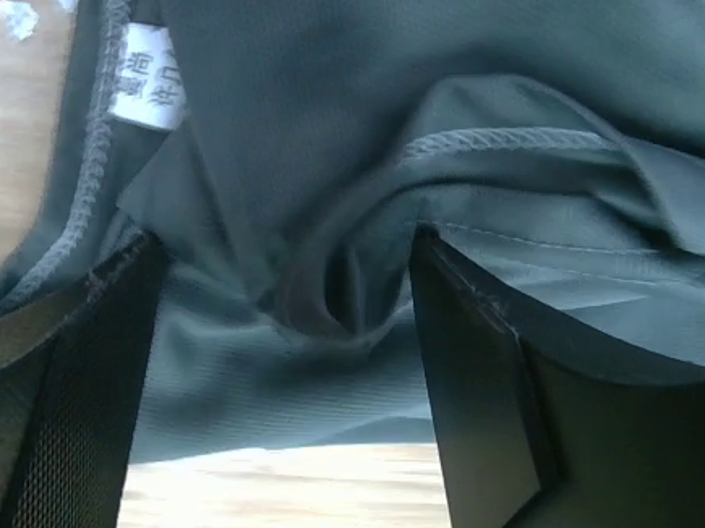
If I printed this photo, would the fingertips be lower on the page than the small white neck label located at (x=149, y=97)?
Yes.

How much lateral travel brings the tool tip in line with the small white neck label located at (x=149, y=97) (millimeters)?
29 mm left.

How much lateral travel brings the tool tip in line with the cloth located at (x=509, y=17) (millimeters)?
46 mm right.

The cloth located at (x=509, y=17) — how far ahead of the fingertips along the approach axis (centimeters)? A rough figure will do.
The cloth located at (x=509, y=17): 3 cm.

